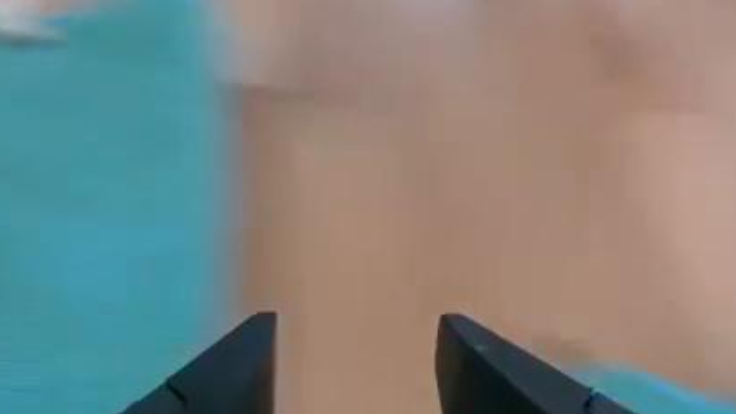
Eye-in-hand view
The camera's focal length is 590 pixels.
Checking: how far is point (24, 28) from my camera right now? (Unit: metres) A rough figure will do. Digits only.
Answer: 0.24
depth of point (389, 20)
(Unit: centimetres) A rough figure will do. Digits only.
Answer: 27
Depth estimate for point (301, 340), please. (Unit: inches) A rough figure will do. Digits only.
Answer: 7
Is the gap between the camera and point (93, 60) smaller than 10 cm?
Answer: No
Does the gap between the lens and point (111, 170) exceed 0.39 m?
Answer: No
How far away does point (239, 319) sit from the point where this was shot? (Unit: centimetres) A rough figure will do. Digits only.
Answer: 18
